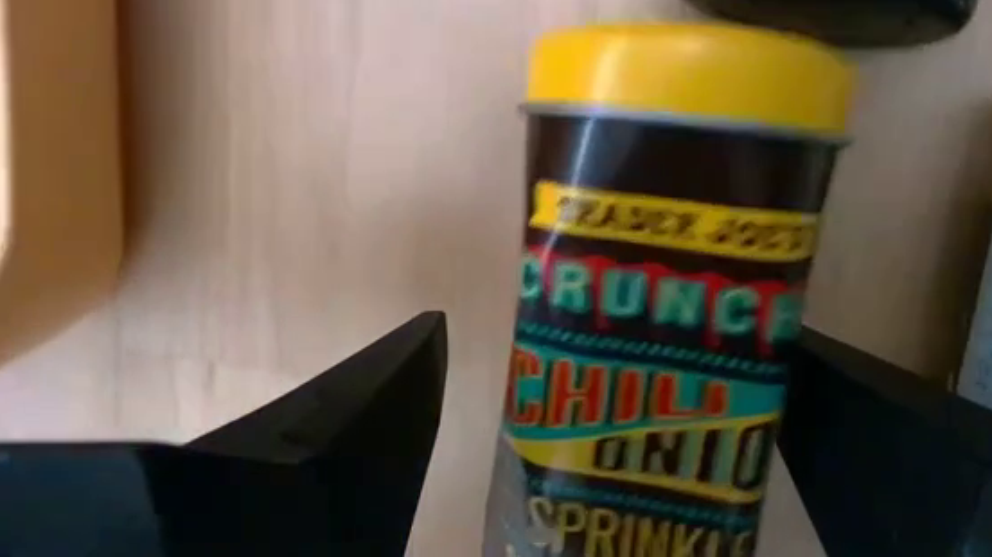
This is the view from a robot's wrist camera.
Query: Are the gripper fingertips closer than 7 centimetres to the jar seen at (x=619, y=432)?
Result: yes
